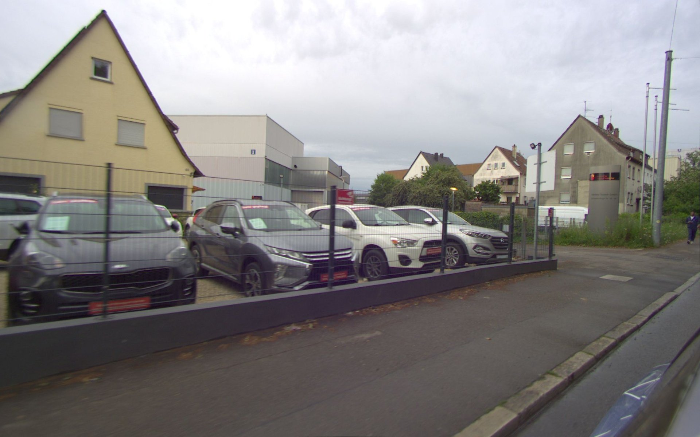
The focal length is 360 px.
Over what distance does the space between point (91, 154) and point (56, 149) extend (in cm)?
128

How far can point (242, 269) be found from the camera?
235 inches

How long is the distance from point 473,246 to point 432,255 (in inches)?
113

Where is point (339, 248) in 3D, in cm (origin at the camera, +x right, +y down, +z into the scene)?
(-8, 46, 508)

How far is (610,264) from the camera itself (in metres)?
10.7

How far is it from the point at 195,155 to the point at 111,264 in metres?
43.6

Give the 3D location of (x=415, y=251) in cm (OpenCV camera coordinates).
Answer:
(135, 69, 700)

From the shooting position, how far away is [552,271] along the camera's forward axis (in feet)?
28.4

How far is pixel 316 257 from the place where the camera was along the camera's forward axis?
486cm

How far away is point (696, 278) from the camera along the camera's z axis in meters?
8.82

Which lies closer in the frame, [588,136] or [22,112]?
[22,112]

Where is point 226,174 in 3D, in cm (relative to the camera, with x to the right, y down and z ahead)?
(-1421, -461, 4319)

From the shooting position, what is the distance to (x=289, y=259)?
5.23 metres

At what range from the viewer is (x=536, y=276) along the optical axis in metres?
7.82

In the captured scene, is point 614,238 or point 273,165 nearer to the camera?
point 614,238

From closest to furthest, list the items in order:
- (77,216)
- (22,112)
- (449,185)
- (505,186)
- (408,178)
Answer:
(77,216) < (22,112) < (449,185) < (505,186) < (408,178)

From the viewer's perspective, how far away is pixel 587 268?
977cm

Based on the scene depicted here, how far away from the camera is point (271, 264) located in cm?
522

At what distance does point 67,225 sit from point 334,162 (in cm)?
5345

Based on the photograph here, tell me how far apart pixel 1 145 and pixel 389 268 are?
57.7 feet

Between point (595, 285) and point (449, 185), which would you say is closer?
point (595, 285)

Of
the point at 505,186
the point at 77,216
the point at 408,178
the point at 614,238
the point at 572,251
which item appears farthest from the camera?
the point at 408,178

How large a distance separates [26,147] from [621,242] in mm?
26923
